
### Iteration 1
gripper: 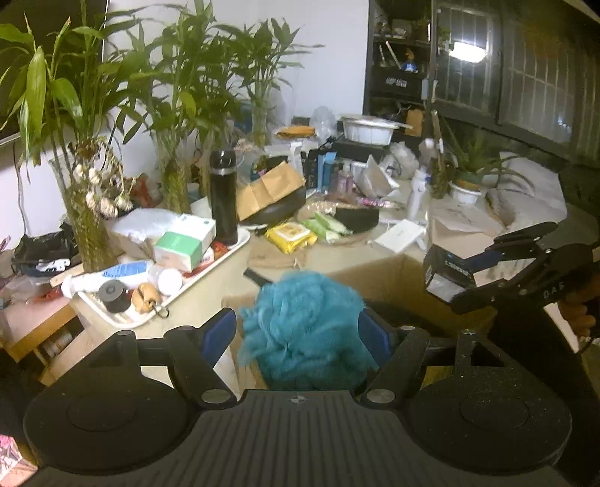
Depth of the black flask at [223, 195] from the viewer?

Around 62.6 centimeters

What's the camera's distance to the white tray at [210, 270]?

Around 59.4 centimeters

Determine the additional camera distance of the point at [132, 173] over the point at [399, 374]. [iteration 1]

Around 96.4 centimeters


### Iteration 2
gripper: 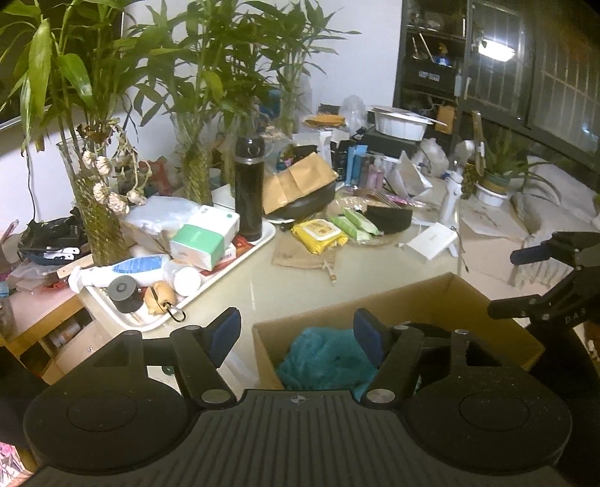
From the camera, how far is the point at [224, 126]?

Around 75.8 centimeters

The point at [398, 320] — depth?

Around 30.6 centimeters

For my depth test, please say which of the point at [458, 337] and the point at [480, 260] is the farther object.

The point at [480, 260]

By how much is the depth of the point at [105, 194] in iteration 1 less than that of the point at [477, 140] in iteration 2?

22.6 centimeters

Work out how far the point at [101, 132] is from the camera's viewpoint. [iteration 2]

Around 31.8 centimeters

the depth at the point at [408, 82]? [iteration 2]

Around 122.8 centimeters

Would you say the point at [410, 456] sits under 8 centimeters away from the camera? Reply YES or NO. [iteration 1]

YES

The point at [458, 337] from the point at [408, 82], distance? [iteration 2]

Around 158.0 centimeters

